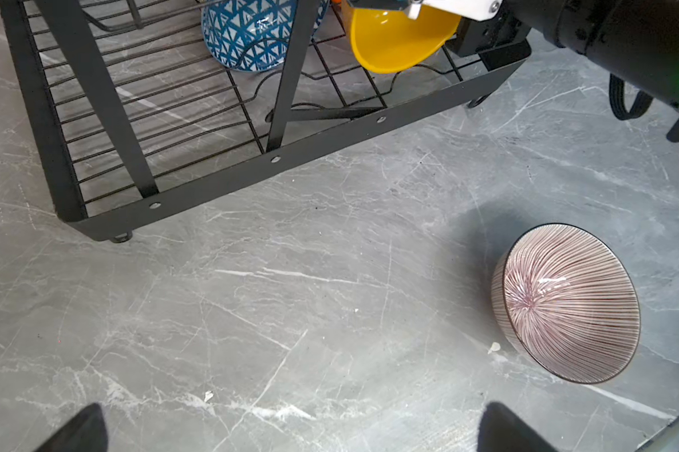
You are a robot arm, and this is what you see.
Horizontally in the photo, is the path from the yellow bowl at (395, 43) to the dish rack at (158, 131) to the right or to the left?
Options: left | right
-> left
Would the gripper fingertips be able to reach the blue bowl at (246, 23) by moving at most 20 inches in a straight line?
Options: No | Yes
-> Yes
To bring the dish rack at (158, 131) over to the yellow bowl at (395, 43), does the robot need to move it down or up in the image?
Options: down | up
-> up
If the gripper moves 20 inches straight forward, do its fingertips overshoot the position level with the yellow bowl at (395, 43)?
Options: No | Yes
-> Yes
